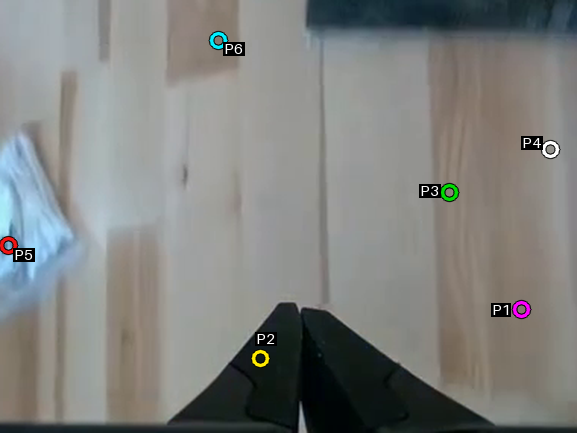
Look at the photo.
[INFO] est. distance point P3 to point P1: 2 inches
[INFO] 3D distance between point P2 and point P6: 8 inches
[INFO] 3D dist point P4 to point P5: 11 inches
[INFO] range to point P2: 3 inches
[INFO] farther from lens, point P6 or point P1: Point P6
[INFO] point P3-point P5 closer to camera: Point P3
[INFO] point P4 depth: 7 inches
